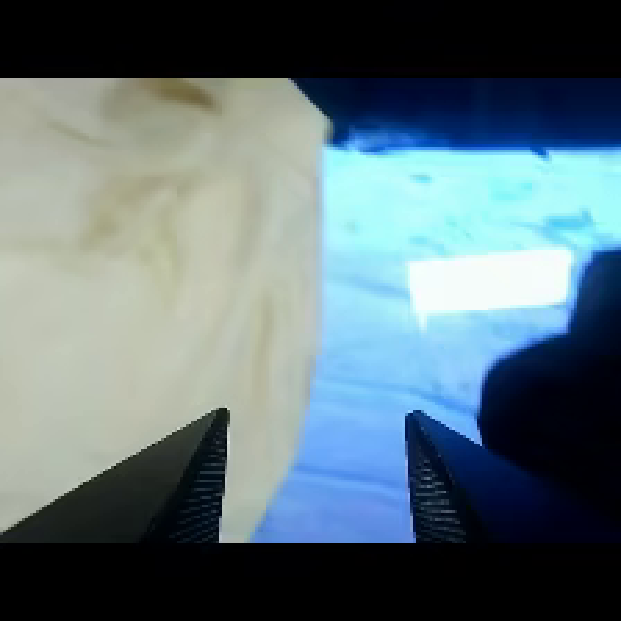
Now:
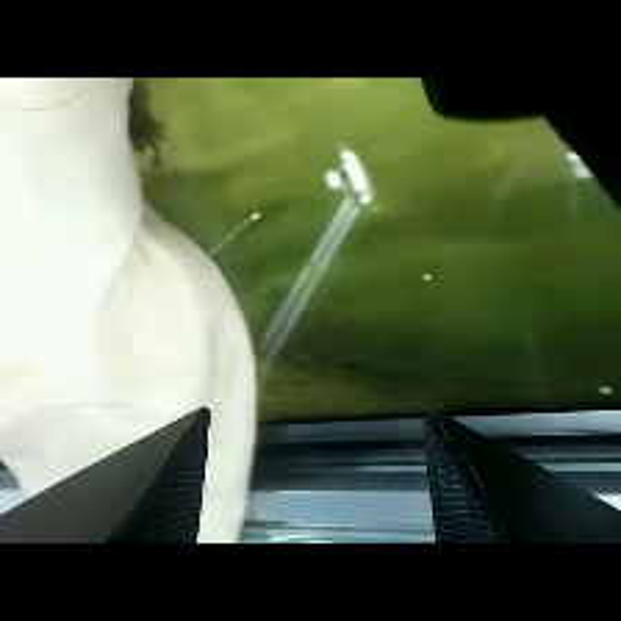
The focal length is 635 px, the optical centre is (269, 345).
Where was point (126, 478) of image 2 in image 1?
on the gripper
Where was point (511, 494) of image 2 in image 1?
on the gripper
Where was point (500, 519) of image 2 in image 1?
on the gripper
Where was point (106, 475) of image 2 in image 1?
on the gripper
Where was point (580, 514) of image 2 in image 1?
on the gripper
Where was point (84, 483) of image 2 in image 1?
on the gripper
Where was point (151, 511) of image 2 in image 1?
on the gripper
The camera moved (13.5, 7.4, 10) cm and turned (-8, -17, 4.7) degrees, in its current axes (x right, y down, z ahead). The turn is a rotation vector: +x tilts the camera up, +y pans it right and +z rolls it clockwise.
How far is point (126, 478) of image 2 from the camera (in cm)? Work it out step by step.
Same point in image 1: it moves with the camera, so can't triangulate
Depth ~ 12.9 cm
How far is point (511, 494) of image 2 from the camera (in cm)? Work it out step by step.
Same point in image 1: it moves with the camera, so can't triangulate
Depth ~ 12.9 cm
